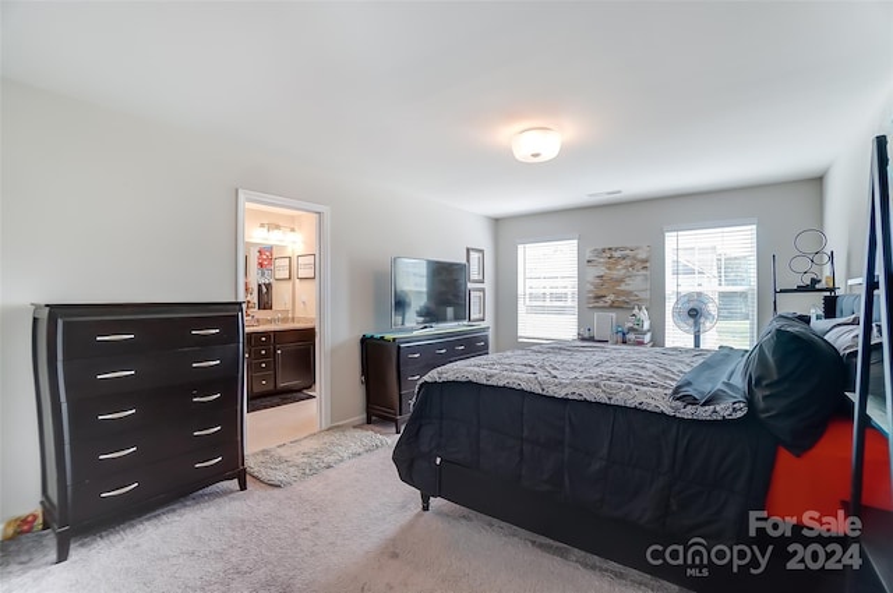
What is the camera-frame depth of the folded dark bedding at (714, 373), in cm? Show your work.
Edges: (671, 392), (746, 392)
Physical size across the line of sight ~ 33.4 cm
Apparent size = 746 - 671 = 75 px
Focal length ~ 410 px
Depth = focal length * physical size / apparent size = 410 * 33.4 / 75 = 182.6 cm
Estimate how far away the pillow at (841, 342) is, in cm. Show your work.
Edges: (823, 336), (859, 336)
Physical size across the line of sight ~ 14.5 cm
Apparent size = 859 - 823 = 36 px
Depth = focal length * physical size / apparent size = 410 * 14.5 / 36 = 165.1 cm
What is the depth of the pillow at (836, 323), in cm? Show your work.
Edges: (811, 328), (859, 322)
Physical size across the line of sight ~ 24.6 cm
Apparent size = sqrt((859 - 811)**2 + (328 - 322)**2) = 48 px
Depth = focal length * physical size / apparent size = 410 * 24.6 / 48 = 210.1 cm
